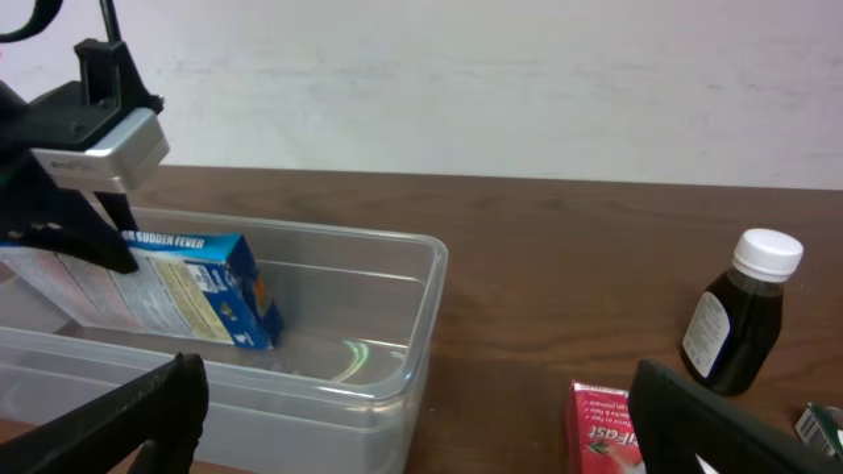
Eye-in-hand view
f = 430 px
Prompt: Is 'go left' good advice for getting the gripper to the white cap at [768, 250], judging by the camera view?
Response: No

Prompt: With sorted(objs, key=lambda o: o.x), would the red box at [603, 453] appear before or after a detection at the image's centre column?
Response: After

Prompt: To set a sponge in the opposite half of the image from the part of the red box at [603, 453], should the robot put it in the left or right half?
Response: Left

